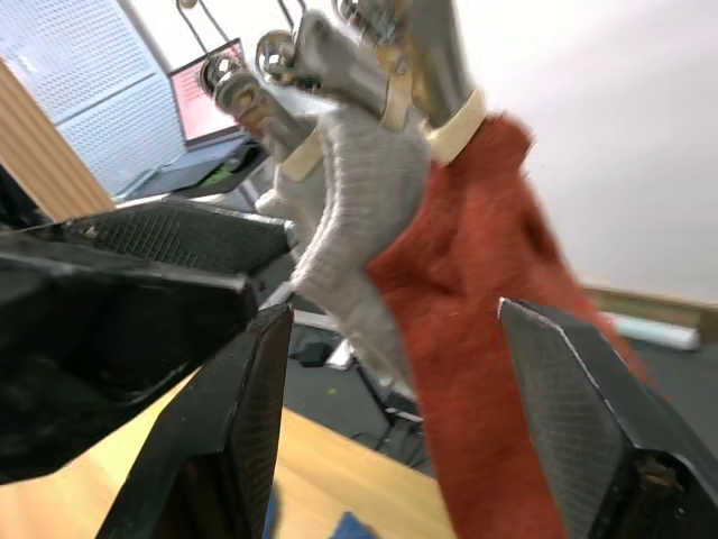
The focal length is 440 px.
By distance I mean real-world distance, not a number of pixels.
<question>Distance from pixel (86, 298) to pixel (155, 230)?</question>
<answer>3.9 centimeters.</answer>
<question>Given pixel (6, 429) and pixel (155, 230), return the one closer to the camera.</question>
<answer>Pixel (6, 429).</answer>
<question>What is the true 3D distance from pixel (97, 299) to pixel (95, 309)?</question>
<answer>0.2 centimeters.</answer>
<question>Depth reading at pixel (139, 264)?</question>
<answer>8.1 centimeters.</answer>
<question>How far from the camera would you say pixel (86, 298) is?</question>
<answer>7.4 centimeters.</answer>
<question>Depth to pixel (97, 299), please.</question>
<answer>7.4 centimeters.</answer>
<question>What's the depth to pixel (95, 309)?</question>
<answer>7.5 centimeters.</answer>
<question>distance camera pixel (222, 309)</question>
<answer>8.1 centimeters.</answer>
